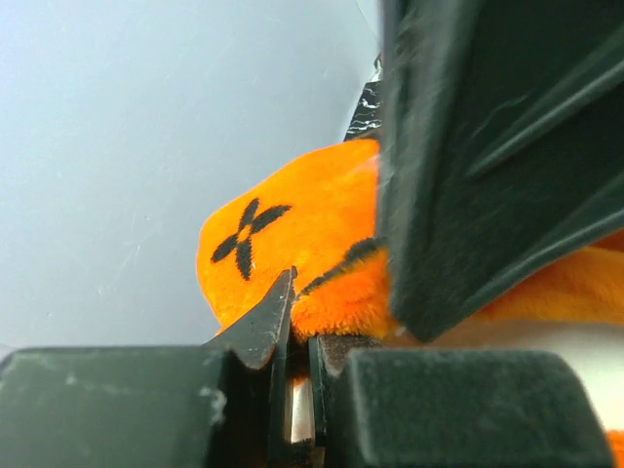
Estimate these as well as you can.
> I need to know which of the surface at column 106, row 28 and the surface at column 274, row 23 is farther from the camera.
The surface at column 274, row 23
> Checking: how far is the surface at column 47, row 97 from my camera right now?
Roughly 42.2 centimeters
> What's the depth to the surface at column 366, row 448?
Roughly 2.9 centimeters
> Tell me if the surface at column 443, row 279 is nearer to the camera than 10 centimeters.
Yep
> The surface at column 97, row 127 is less than 60 centimeters from camera, true?
Yep
> Could you estimate how far the surface at column 131, row 326 is from the camera?
Roughly 52.3 centimeters
> Estimate, in the real 3D scene, the distance from the surface at column 106, row 28 to the surface at column 47, row 97.
Roughly 11.0 centimeters
> Find the real distance, not the image one, between the surface at column 443, row 279 and the surface at column 274, row 23.
Roughly 66.1 centimeters
